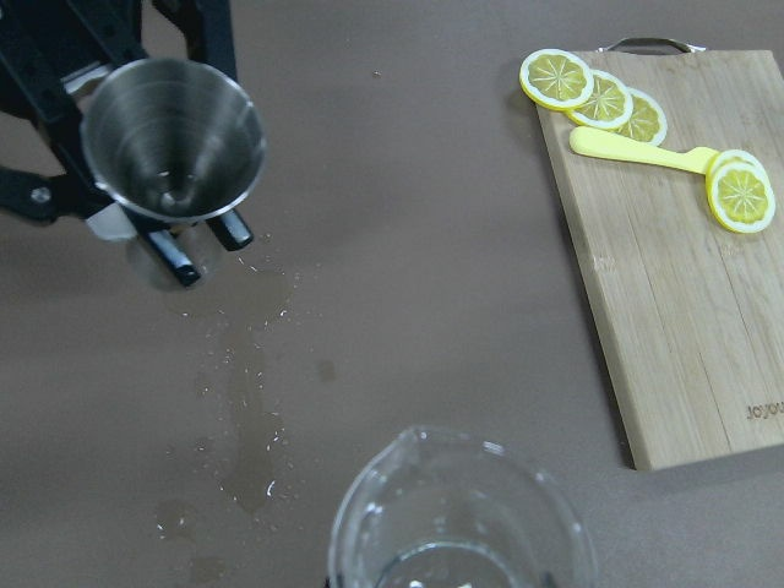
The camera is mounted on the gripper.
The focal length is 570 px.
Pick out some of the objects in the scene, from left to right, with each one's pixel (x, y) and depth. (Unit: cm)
- lemon slice: [554, 79]; 44.3 cm
- yellow plastic knife: [588, 141]; 42.6 cm
- lemon slice: [610, 103]; 44.4 cm
- lemon slice: [647, 123]; 44.9 cm
- wooden cutting board: [687, 310]; 40.8 cm
- lemon slice: [724, 157]; 44.1 cm
- lemon slice: [740, 195]; 43.7 cm

